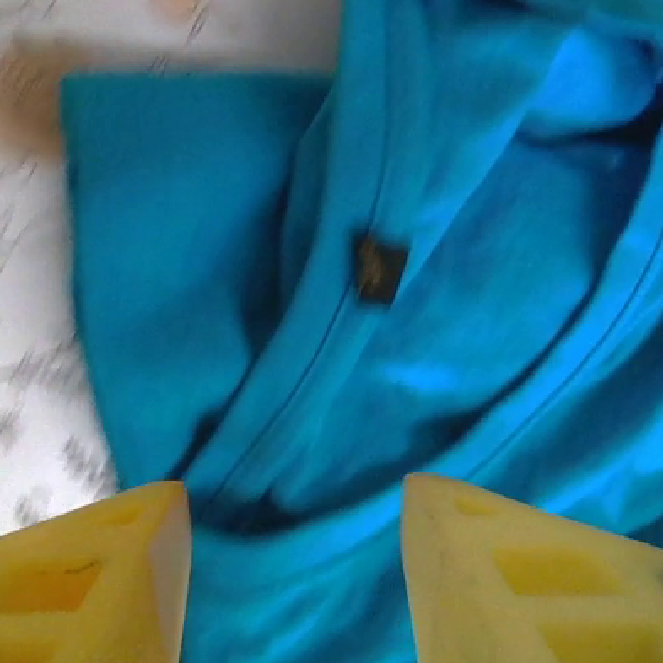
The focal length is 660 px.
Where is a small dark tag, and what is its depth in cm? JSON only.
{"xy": [382, 262], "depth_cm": 15.5}
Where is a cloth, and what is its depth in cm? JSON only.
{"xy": [591, 184], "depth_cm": 18.8}
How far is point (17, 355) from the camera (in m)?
0.164
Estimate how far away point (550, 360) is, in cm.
19.2
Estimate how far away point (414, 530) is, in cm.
8.5
